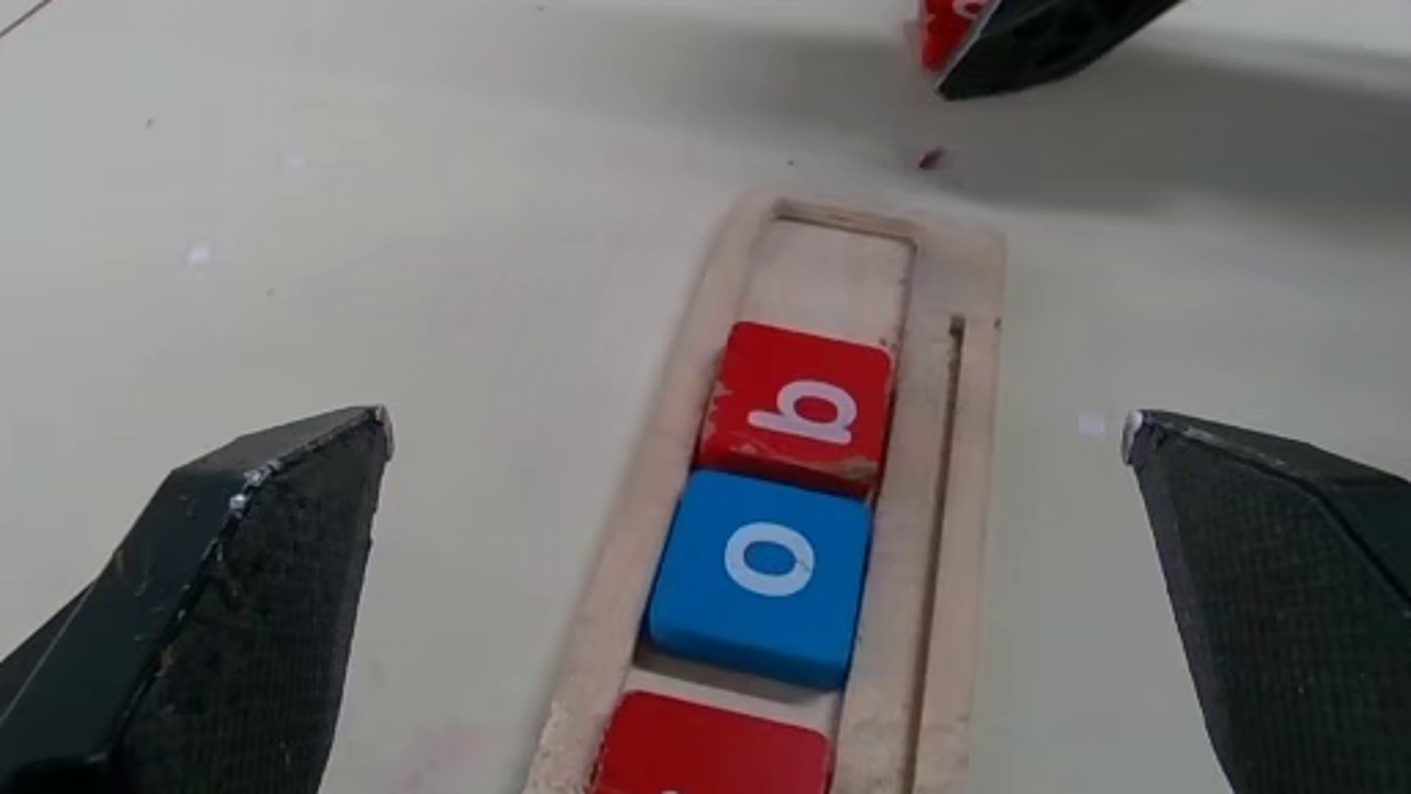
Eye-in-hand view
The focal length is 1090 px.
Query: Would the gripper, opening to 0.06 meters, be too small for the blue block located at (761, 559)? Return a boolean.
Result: false
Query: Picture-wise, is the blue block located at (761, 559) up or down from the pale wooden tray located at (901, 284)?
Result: down
